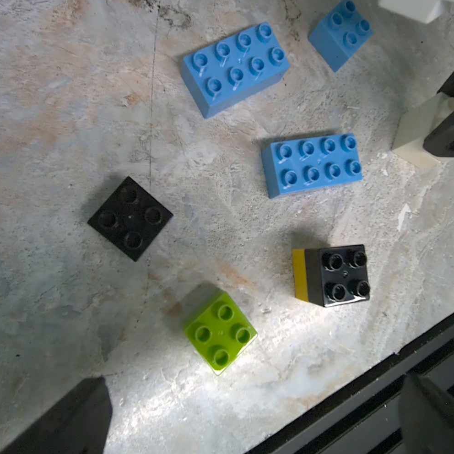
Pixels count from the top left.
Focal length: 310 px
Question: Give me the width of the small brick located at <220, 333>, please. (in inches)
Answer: roughly 1.2 inches

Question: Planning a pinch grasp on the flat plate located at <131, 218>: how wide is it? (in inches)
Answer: roughly 1.3 inches

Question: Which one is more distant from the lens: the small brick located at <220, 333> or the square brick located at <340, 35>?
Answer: the square brick

